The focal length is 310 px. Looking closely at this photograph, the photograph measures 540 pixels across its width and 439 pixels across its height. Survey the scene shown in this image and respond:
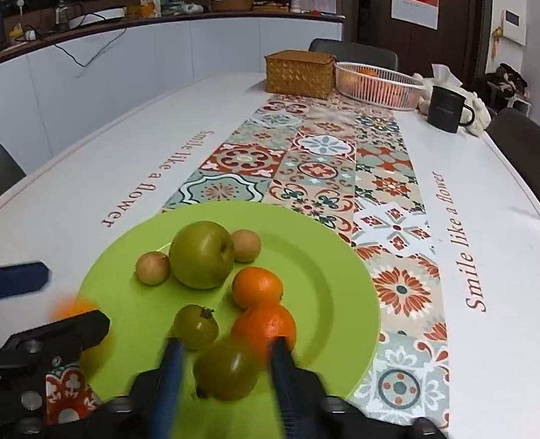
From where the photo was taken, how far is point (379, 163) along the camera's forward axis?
0.441 meters

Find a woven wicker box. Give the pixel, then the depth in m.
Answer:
(299,74), 0.702 m

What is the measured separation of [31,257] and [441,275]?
41.2 centimetres

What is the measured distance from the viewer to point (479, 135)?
0.670 metres

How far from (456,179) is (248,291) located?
0.413 metres

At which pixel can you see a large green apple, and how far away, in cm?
(201, 253), 20.7 cm

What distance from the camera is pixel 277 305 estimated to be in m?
0.177

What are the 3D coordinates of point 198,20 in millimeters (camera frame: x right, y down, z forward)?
(-376, -1229, 1592)

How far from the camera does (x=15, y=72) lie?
67.1 cm

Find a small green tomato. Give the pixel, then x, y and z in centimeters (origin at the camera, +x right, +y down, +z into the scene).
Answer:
(226, 369), at (-2.1, 7.6, 14.4)

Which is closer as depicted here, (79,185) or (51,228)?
(51,228)

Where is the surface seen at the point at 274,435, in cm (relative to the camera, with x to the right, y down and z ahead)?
(0.6, 10.9, 13.3)

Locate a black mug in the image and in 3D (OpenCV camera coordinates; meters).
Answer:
(447, 108), at (0.421, -0.271, 0.618)

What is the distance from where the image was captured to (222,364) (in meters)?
0.146

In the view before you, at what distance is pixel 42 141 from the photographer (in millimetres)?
860

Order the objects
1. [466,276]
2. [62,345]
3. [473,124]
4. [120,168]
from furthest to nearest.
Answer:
[473,124] > [120,168] > [466,276] > [62,345]

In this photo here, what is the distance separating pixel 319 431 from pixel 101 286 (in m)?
0.201

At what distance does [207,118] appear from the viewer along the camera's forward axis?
0.566 m

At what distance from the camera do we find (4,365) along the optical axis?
0.212 ft

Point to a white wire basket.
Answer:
[379, 85]

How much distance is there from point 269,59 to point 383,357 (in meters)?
0.705

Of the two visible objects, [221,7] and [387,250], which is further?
[221,7]
